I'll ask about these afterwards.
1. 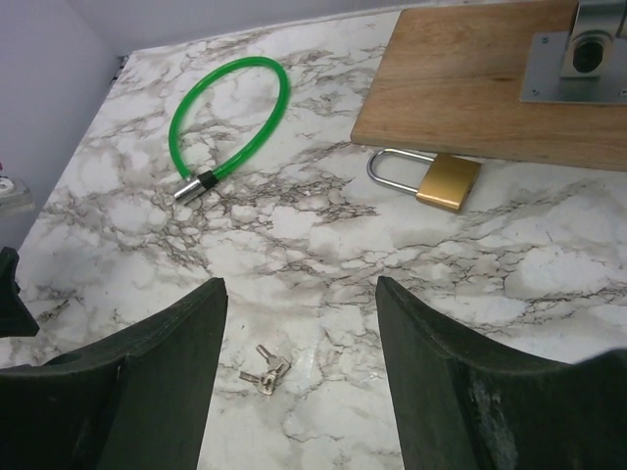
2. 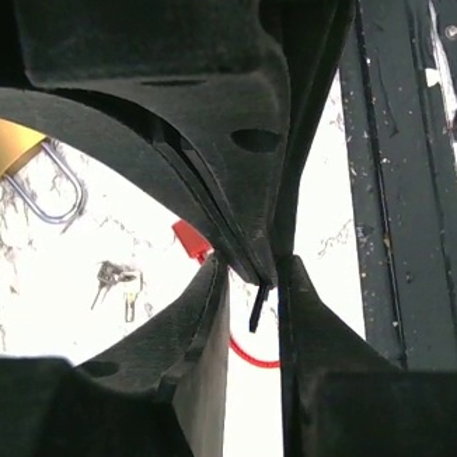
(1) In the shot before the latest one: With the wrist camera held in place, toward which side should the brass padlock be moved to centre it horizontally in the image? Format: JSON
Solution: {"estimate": "left"}
